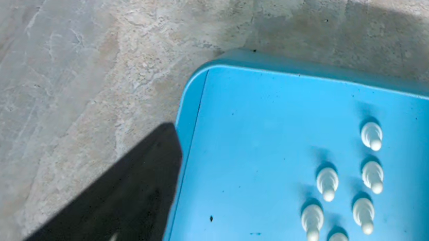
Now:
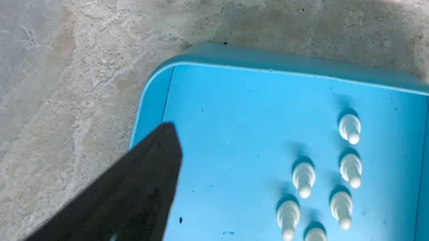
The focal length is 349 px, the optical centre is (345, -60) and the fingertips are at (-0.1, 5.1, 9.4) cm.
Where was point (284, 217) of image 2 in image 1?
[308, 221]
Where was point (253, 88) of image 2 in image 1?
[280, 93]
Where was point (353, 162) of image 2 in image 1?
[375, 169]
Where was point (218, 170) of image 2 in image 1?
[246, 172]
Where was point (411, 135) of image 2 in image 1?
out of view
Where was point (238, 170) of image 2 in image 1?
[265, 172]
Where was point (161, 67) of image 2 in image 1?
[198, 71]
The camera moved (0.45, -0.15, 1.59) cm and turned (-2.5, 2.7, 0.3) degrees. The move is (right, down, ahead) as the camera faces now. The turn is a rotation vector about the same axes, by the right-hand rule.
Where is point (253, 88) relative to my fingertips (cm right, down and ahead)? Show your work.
Same point in image 1: (280, 93)
Lens distortion: small
Corrected for the turn = (280, 93) rotated by (2.5, -2.7, -0.3) degrees = (265, 77)
Parallax in x = 265 − 253 = 12 px
Pixels from centre = 265 − 345 = -80 px
Depth = (focal length × move right − pixels from centre × move ahead) / parallax = (349 × 0.45 − (-80) × 1.59) / 12 = (157.05 − (-127.2)) / 12 = 284.25 / 12 = 23.7 cm
Right of the camera ≈ -6.3 cm
Down from the camera ≈ 9.4 cm
From the fingertips = (right, down, depth) − fingertips = (-6.3, 9.4, 23.7) − (-0.1, 5.1, 9.4) = (-6.2, 4.3, 14.3) cm
If I closed now, would that point be between the fingertips? no
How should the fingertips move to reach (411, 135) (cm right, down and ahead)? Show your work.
Same point in image 1: out of view, so can't triangulate
Depth by eye ≈ 25.6 cm
Right of the camera ≈ 4.8 cm
Down from the camera ≈ 13.4 cm
From the fingertips = (right, down, depth) − fingertips = (4.8, 13.4, 25.6) − (-0.1, 5.1, 9.4) = (4.9, 8.3, 16.2) cm
If I closed now, would that point be between the fingertips? no
